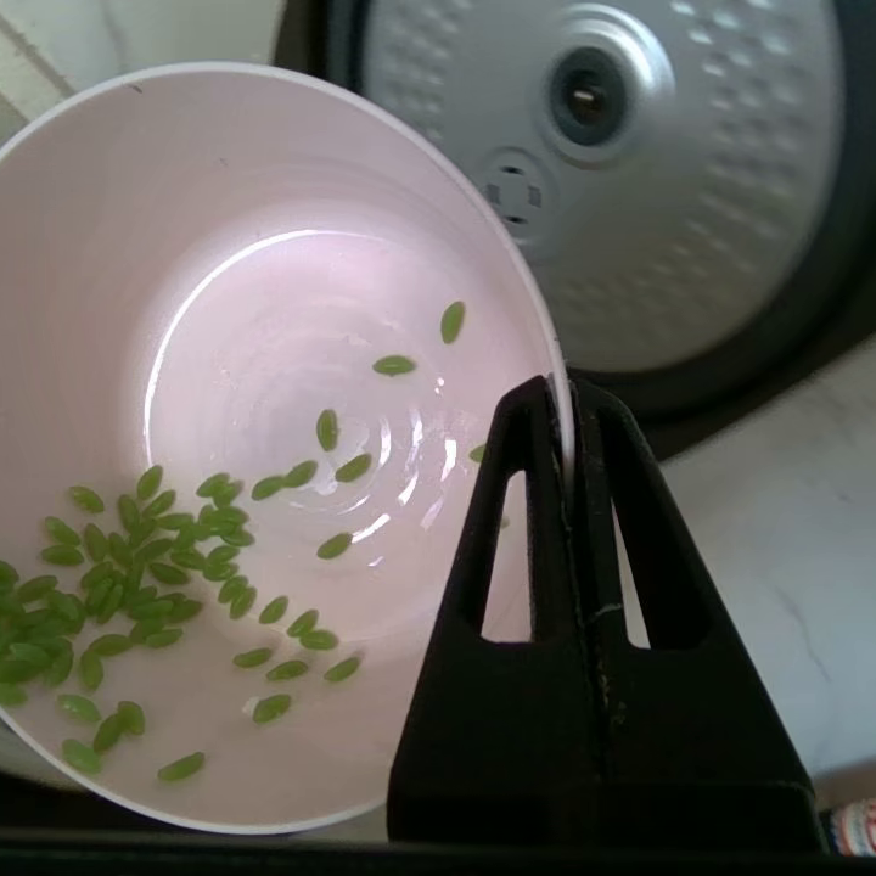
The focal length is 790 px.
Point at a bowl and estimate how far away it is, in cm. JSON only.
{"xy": [215, 241], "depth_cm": 16.8}
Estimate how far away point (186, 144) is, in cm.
14.3
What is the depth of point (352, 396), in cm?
17.3
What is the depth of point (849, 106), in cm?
24.3
